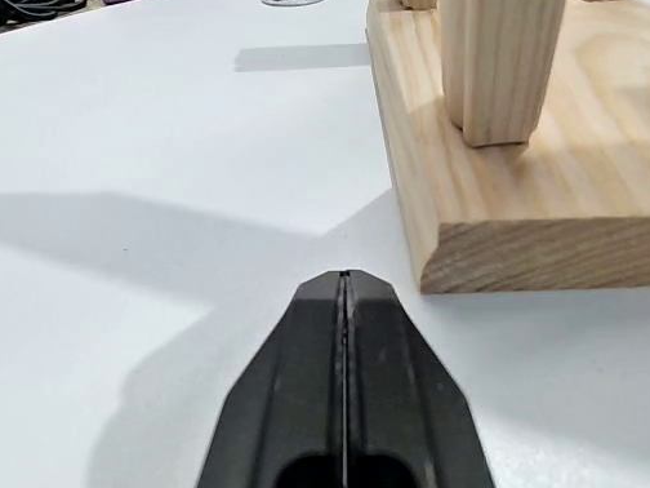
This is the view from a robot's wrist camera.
Q1. what is distance of the spot at pixel (223, 344) to the camera
A1. 109 mm.

Q2. From where the camera sits, does the spot at pixel (419, 47) lie nearer than the spot at pixel (597, 225)? Return a boolean.
A2. False

Q3. Please compute the straight-line distance between the spot at pixel (597, 225) and the spot at pixel (445, 261).
A3. 37 mm.

Q4. I need to know which is nearer the camera, the spot at pixel (600, 18) or the spot at pixel (445, 261).
A4. The spot at pixel (445, 261).

Q5. How far back from the lens is the spot at pixel (533, 324)?
A5. 100 mm.

Q6. Judge whether the spot at pixel (620, 376) lies more than 69 mm away from the camera. Return a boolean.
A6. True

